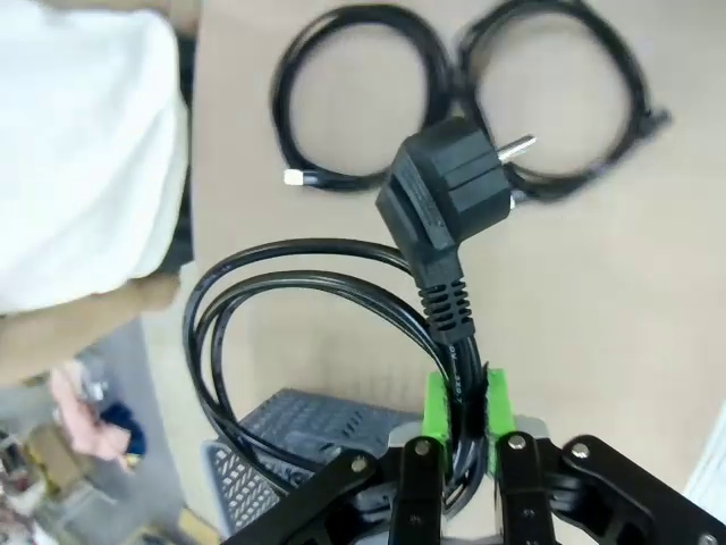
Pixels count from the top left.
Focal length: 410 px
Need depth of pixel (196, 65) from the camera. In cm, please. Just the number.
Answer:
37.9
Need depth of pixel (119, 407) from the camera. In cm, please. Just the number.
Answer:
211.1
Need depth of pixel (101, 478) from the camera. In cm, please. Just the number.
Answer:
255.9
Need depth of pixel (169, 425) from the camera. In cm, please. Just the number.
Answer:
198.1
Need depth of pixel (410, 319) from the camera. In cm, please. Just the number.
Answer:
14.0
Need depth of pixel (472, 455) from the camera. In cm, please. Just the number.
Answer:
13.3
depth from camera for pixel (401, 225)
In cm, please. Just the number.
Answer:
11.1
